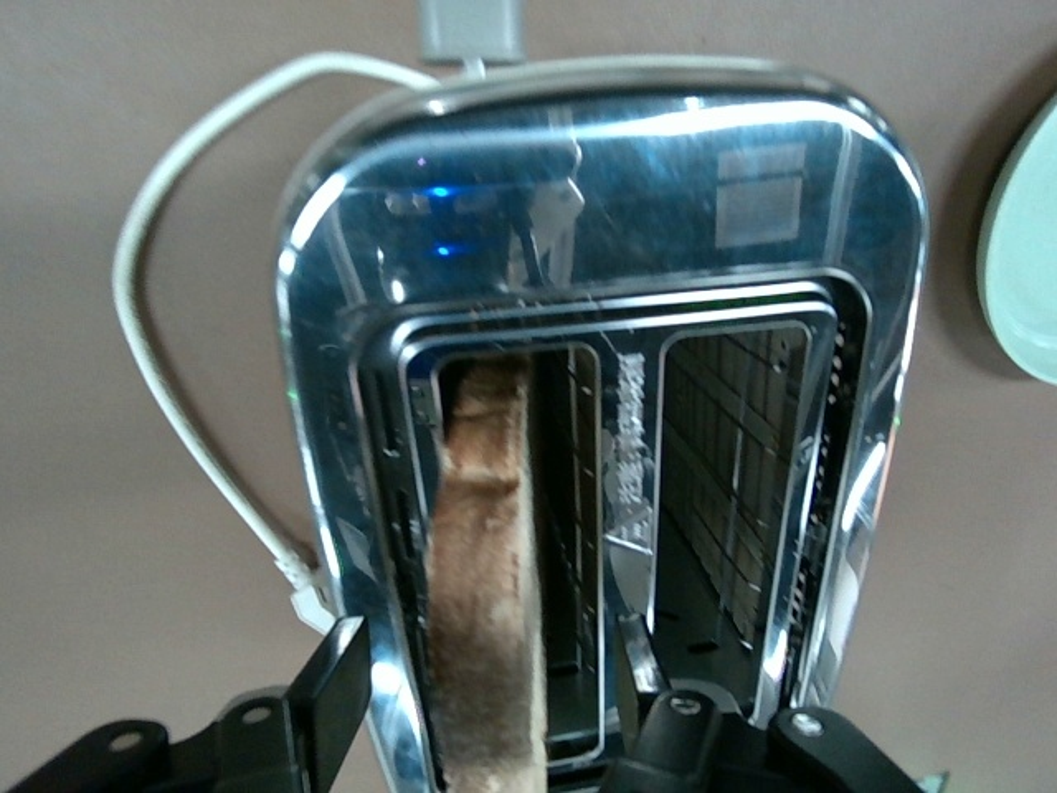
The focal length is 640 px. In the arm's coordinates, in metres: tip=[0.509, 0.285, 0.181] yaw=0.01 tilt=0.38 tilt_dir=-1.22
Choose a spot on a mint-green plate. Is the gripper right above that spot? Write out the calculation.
Mint-green plate: at (1028, 248)
Going straight down, the gripper lands at: (463, 369)
Gap right in the image ~ 0.311 m
Gap up in the image ~ 0.050 m
Image right, in the arm's axes = (cos(yaw), sin(yaw)) = (cos(0.01), sin(0.01)) = (1.000, 0.010)
Image up, in the arm's axes = (-sin(yaw), cos(yaw)) = (-0.010, 1.000)
Move = gap right * image right + gap up * image up = 0.311 * (1.000, 0.010) + 0.050 * (-0.010, 1.000) = (0.310, 0.053) m
Goal = tip + move = (0.509, 0.285) + (0.310, 0.053) = (0.819, 0.338) m
Distance to move = sqrt(0.310**2 + 0.053**2) = 0.314 m
Lined up (within 0.02 m)? 0.314 >= 0.02, so no
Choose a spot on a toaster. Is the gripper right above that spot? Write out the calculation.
Toaster: at (725, 217)
Going straight down, the gripper lands at: (463, 369)
Gap right in the image ~ 0.054 m
Gap up in the image ~ 0.104 m
Image right, in the arm's axes = (cos(yaw), sin(yaw)) = (cos(0.01), sin(0.01)) = (1.000, 0.010)
Image up, in the arm's axes = (-sin(yaw), cos(yaw)) = (-0.010, 1.000)
Move = gap right * image right + gap up * image up = 0.054 * (1.000, 0.010) + 0.104 * (-0.010, 1.000) = (0.053, 0.105) m
Goal = tip + move = (0.509, 0.285) + (0.053, 0.105) = (0.562, 0.390) m
Distance to move = sqrt(0.053**2 + 0.105**2) = 0.118 m
Lined up (within 0.02 m)? 0.118 >= 0.02, so no
